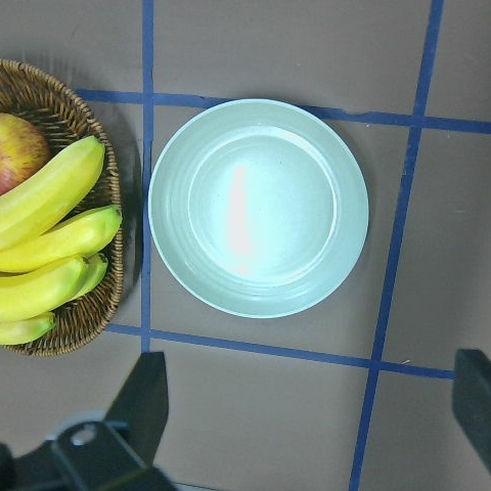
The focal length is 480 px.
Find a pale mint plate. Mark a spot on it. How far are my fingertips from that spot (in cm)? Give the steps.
Where the fingertips would meet: at (309, 360), depth ≈ 15.9 cm
Pale mint plate: at (259, 210), depth ≈ 43.8 cm
Ahead = object depth - fingertip depth = 43.8 - 15.9 = 27.9 cm
Right of the fingertips ≈ -2.6 cm
Down from the fingertips ≈ -7.0 cm
Total distance = √(ahead² + right² + down²) = √(27.9² + (-2.6)² + (-7.0)²) = 28.9 cm
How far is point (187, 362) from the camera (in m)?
0.50
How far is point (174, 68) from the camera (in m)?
0.42
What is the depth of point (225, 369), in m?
0.50
